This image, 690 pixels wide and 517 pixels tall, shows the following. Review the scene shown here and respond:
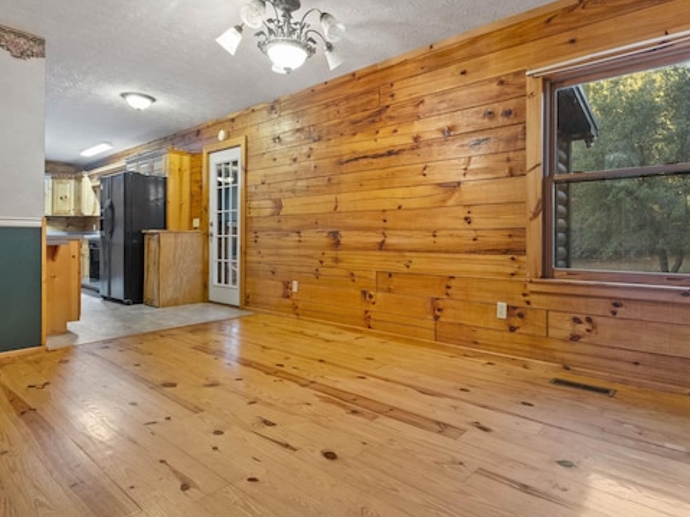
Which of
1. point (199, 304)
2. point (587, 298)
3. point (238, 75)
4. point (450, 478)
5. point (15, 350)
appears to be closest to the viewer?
point (450, 478)

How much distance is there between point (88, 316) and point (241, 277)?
4.95 ft

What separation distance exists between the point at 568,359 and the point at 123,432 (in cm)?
242

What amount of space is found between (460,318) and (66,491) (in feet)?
7.94

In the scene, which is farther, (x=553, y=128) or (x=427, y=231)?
(x=427, y=231)

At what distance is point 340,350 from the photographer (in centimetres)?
339

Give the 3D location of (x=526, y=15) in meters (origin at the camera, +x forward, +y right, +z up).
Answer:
(2.92, 1.18, 1.58)

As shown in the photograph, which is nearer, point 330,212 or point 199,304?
point 330,212

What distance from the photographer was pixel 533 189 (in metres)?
2.87

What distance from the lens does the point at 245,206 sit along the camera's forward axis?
5.26 m

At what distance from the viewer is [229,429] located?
215 cm

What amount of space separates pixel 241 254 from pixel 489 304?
305 cm

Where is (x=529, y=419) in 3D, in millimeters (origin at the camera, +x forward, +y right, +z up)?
(2185, 876, -763)

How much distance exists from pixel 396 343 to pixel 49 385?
221 cm

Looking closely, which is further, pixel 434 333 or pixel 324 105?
pixel 324 105

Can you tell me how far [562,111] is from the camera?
2883mm

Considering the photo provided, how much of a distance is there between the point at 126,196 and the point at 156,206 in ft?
1.24

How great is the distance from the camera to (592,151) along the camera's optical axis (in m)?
2.75

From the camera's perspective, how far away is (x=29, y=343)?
3453 millimetres

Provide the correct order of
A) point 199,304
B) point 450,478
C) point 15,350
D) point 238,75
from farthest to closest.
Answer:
1. point 199,304
2. point 238,75
3. point 15,350
4. point 450,478

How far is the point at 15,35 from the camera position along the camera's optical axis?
3350 mm

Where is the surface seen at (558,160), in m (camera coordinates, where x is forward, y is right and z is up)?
(2.87, 1.35, 0.62)

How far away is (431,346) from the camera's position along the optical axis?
136 inches
